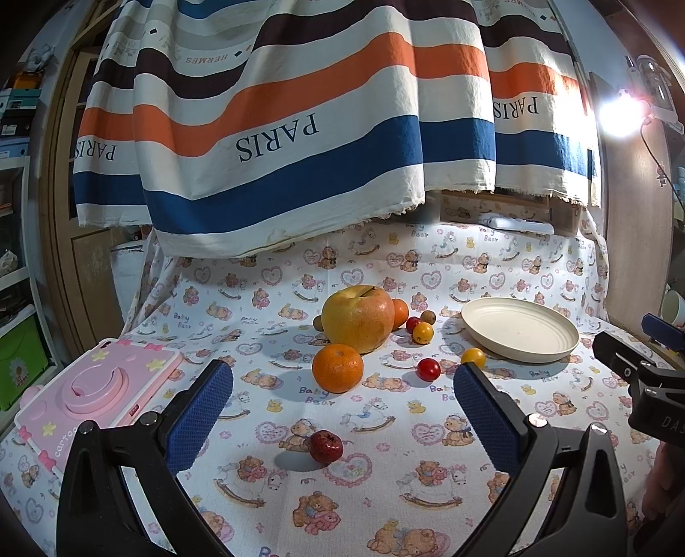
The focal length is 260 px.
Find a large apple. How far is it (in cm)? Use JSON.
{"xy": [358, 316], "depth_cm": 27.9}
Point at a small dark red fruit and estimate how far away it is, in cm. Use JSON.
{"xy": [324, 443], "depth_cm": 15.9}
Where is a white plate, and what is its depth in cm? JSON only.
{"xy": [519, 329], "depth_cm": 32.8}
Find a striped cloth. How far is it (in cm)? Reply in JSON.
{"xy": [239, 126], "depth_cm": 29.5}
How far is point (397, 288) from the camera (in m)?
0.42
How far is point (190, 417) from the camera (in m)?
0.07
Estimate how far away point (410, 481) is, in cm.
14.2
